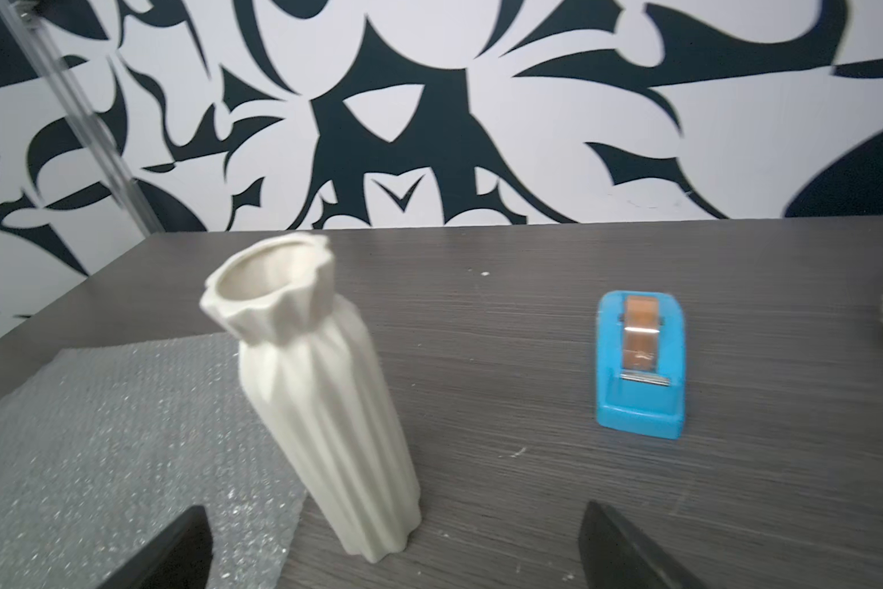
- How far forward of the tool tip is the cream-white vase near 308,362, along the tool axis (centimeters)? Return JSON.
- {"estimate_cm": 6}
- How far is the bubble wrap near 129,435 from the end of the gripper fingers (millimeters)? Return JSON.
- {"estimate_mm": 389}
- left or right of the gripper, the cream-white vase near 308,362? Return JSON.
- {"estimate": "left"}
